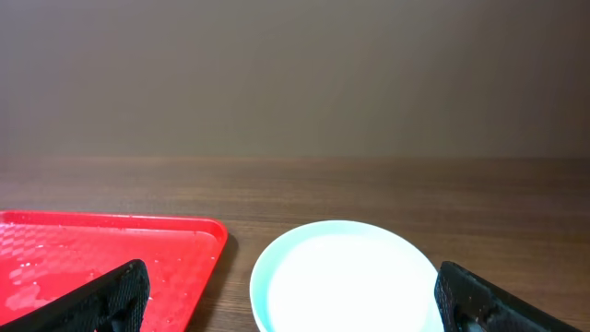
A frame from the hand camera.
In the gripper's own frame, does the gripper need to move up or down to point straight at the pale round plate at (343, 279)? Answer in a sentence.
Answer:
To aim directly at the pale round plate at (343, 279), the end effector must shift, in its own frame, down.
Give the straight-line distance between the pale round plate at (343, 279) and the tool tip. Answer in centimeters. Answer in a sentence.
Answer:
The Euclidean distance from the gripper fingertips to the pale round plate is 25.4 cm.
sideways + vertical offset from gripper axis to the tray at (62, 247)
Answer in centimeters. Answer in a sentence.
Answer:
To center the tray at (62, 247) on the tool axis, the gripper moves 30.8 cm to the left and 19.3 cm down.
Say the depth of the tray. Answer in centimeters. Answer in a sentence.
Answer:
The photo places the tray at a depth of 39.4 cm.
